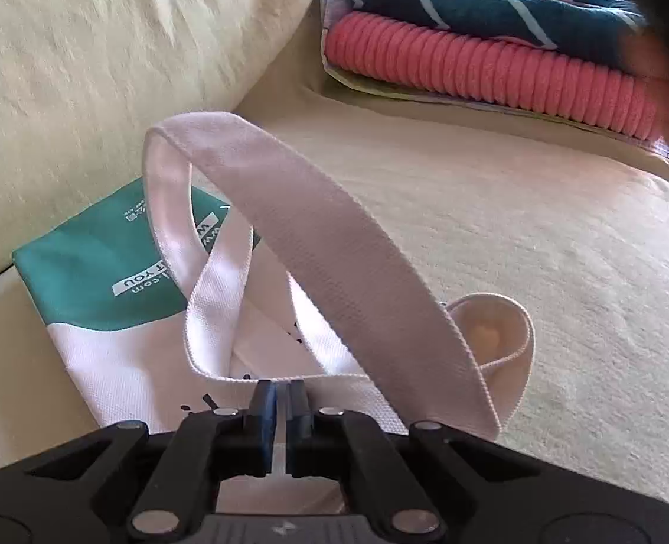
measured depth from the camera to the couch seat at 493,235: 27 cm
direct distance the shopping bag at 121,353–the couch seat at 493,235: 23 cm
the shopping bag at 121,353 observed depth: 20 cm
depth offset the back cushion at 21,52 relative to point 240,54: -19 cm
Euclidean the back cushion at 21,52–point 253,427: 41 cm
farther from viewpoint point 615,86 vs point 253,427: point 615,86
